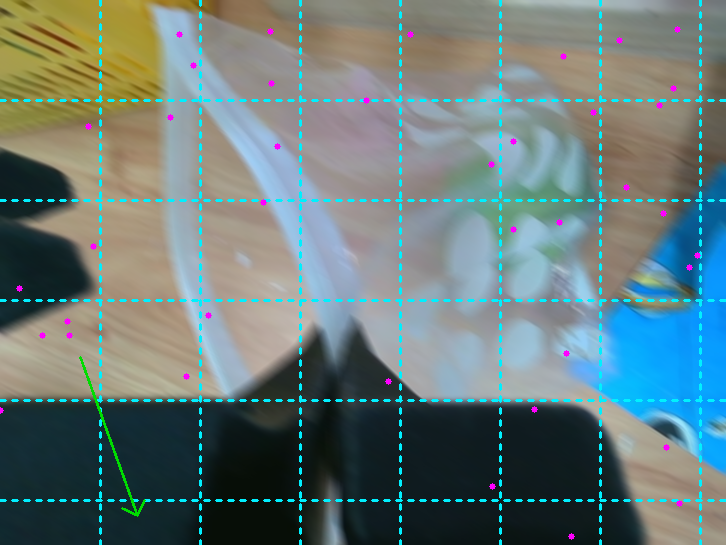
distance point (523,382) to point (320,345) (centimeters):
26
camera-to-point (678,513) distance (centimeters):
30
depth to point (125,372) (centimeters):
42
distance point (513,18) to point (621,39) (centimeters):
7
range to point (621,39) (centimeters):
29
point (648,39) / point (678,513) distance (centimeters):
32
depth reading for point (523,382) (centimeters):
32
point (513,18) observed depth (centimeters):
30
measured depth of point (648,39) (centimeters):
29
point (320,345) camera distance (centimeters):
11
